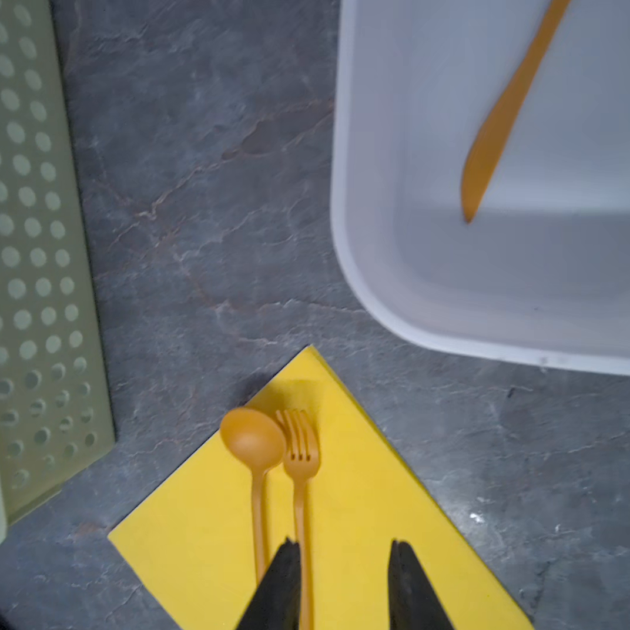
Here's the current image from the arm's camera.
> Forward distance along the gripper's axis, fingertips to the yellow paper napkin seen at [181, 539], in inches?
4.8
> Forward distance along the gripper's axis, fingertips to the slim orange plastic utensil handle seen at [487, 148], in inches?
5.7
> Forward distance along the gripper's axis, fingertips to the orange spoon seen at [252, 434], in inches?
4.7
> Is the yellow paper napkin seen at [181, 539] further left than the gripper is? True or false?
True
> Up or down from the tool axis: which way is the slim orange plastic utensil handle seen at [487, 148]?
up
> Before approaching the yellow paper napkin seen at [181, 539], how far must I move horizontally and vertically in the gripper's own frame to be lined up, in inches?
4.2 to the left and 5.8 down
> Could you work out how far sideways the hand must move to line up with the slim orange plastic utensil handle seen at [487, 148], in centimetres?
7.2 to the right
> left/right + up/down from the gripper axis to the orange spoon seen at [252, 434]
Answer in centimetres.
5.0 to the left and 6.0 down
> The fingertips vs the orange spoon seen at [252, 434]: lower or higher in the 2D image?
Lower
